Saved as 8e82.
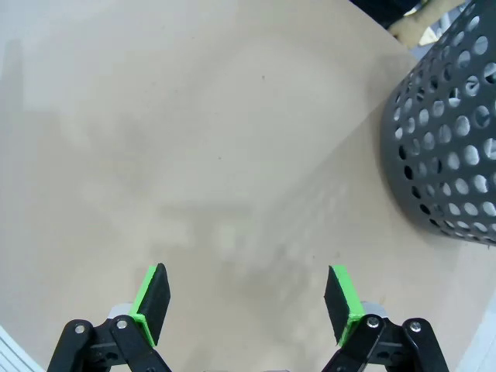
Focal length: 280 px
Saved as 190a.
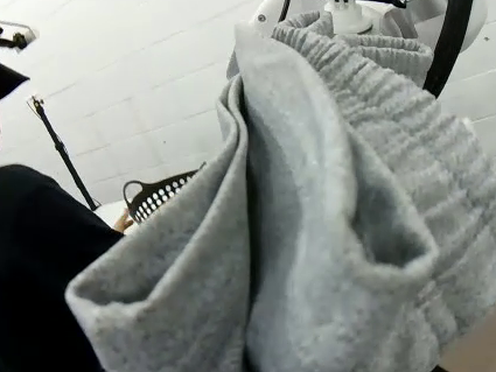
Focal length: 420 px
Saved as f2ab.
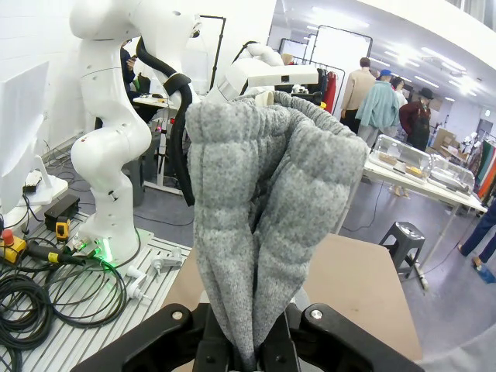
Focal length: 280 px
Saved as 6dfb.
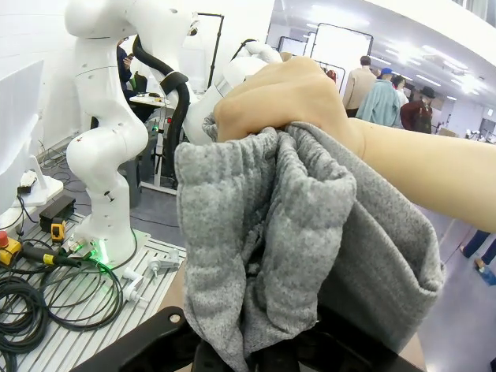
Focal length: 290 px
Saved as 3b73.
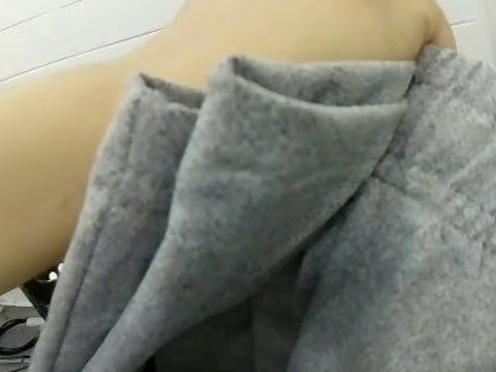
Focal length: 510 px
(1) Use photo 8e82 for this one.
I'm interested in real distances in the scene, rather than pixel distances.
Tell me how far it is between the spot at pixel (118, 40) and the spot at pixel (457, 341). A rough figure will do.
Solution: About 57 cm, straight-line.
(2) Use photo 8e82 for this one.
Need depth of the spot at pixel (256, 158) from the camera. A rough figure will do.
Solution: About 25 cm from the camera.
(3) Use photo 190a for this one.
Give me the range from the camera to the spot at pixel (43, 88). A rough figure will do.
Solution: It's roughly 198 cm from the lens.
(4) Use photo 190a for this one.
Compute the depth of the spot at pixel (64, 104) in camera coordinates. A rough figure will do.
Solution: Close to 199 cm.
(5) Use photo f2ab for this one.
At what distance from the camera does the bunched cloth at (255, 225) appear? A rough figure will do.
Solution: Close to 8 cm.
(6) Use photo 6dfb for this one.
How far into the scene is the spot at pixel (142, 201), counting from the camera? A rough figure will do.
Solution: The spot at pixel (142, 201) sits about 241 cm away.
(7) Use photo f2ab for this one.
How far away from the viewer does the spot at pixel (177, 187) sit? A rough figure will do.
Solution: Its depth is about 269 cm.
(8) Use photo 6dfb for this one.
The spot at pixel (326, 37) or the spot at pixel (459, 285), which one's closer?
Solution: The closer one is the spot at pixel (459, 285).
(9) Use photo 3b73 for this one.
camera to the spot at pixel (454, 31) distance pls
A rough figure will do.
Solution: The camera is 156 cm from the spot at pixel (454, 31).
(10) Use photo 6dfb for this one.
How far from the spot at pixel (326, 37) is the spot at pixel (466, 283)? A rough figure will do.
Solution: Approximately 385 cm.
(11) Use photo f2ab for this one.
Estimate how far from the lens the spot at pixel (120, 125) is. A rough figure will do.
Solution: Depth: 68 cm.
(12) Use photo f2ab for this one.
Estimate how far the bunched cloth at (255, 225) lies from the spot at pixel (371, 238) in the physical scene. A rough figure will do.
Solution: Just about 276 cm.
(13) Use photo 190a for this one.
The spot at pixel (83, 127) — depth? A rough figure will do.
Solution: About 204 cm from the camera.
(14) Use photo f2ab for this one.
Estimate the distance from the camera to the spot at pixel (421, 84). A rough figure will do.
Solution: Around 467 cm.
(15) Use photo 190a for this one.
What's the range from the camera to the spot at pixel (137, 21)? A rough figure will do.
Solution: Maybe 168 cm.
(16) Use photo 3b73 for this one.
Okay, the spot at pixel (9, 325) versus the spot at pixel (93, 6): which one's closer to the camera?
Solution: Going with the spot at pixel (93, 6).
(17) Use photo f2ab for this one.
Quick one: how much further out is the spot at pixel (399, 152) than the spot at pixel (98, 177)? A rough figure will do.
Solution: 115 cm.
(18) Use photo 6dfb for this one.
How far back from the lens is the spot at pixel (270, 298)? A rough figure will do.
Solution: Approximately 7 cm.
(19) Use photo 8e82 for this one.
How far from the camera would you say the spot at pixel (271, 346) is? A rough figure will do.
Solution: Its depth is about 23 cm.
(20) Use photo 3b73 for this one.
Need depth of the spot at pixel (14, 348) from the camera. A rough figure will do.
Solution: Its depth is about 201 cm.
